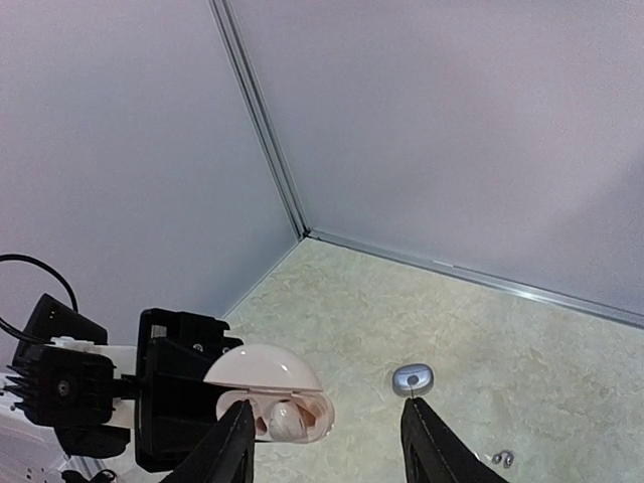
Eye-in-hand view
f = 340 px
the depth at the spot at (62,59)? Report lengths in centimetres. 39.0 cm.
Compute the depth of the spot at (223,83) in camera coordinates. Report lengths in centimetres. 64.9 cm.
Camera distance of the spot at (510,70)? Report lengths in centimetres. 37.4 cm.
Work out how far the spot at (441,89) is from the camera's viewpoint. Report lengths in centimetres. 45.8 cm.
Depth of the spot at (199,94) from the viewer? Report lengths in centimetres. 61.4 cm.
Please tell me the depth of the spot at (323,139) as seen from the camera. Report lengths in centimetres. 67.0 cm.
Quick one: depth of the spot at (350,156)? Report lengths in centimetres. 65.8 cm.
